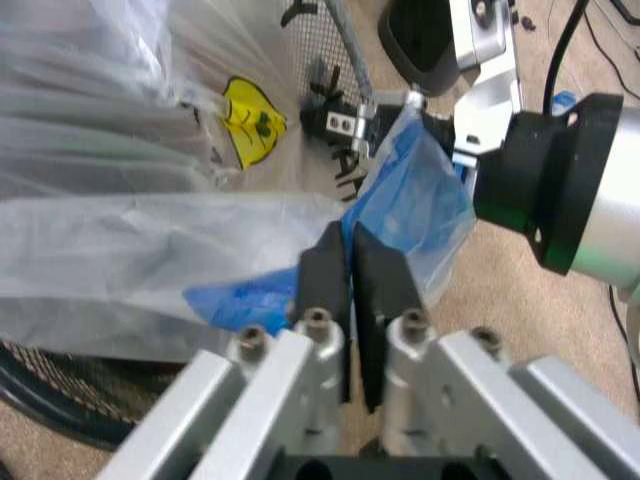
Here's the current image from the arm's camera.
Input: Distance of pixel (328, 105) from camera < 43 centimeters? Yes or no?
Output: Yes.
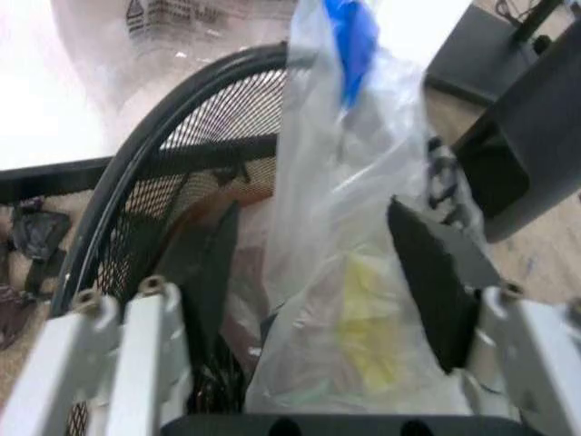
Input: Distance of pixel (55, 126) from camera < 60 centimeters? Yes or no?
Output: Yes.
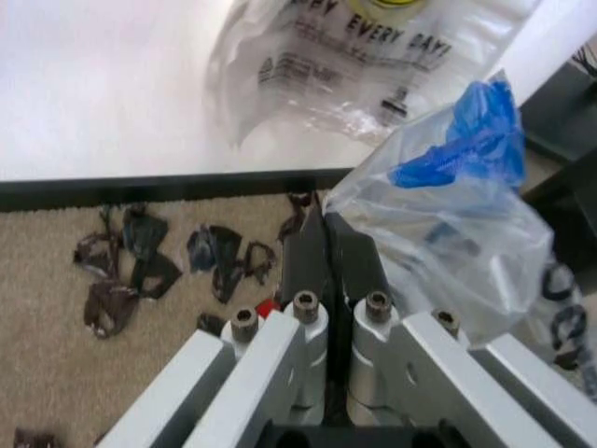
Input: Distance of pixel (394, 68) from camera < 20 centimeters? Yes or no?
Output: No.
